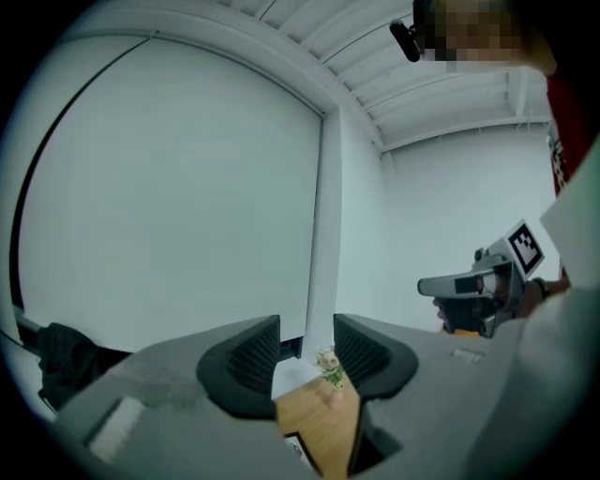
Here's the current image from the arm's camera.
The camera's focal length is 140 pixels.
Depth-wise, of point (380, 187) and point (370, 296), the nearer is point (370, 296).
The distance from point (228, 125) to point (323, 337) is 55.7 inches.
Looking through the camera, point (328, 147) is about 42.2 inches away.
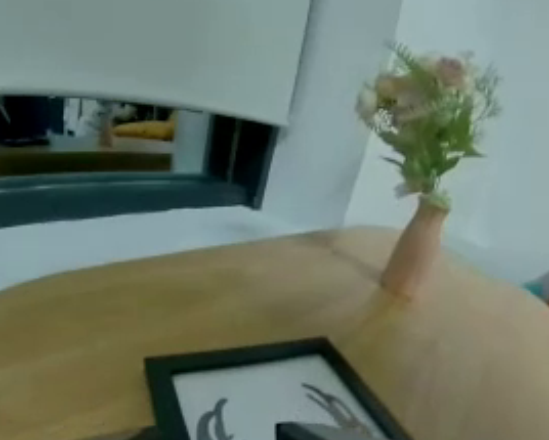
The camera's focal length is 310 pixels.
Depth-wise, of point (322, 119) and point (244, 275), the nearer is point (244, 275).
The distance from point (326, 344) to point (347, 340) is 1.7 inches.
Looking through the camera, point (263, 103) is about 27.4 inches away.
